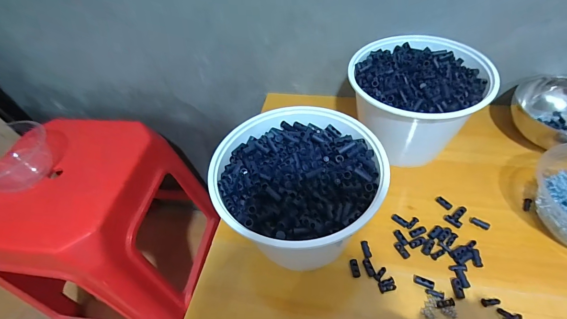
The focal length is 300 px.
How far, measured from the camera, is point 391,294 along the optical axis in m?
0.313

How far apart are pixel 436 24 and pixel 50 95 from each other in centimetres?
79.2

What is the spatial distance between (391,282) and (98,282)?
1.496ft

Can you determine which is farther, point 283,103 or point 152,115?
point 152,115

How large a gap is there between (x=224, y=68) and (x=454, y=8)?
0.357 m

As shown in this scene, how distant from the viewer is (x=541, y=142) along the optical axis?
39.5 centimetres

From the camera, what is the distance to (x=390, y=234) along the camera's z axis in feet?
1.157

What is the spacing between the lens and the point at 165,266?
981 mm

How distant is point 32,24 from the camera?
55.1cm

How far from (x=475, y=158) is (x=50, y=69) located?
81.0cm

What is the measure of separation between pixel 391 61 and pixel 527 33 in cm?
18.5

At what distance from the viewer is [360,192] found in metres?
0.272

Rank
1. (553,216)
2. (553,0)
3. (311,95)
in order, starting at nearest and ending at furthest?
(553,216) < (553,0) < (311,95)

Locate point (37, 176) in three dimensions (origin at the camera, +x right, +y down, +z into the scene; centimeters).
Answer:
(-42.1, 2.8, 51.6)

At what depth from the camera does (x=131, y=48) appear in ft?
1.784

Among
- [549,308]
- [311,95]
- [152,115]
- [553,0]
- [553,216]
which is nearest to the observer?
[549,308]

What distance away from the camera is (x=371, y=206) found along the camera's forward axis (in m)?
0.259

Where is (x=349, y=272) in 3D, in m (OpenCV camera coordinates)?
(0.072, 0.123, 0.330)

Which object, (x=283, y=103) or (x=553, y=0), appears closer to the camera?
(x=553, y=0)

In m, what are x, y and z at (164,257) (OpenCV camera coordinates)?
(-0.384, 0.319, 0.979)

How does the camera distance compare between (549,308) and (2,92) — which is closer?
(549,308)

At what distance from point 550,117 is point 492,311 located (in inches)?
12.06

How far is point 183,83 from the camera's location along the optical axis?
1.893 ft
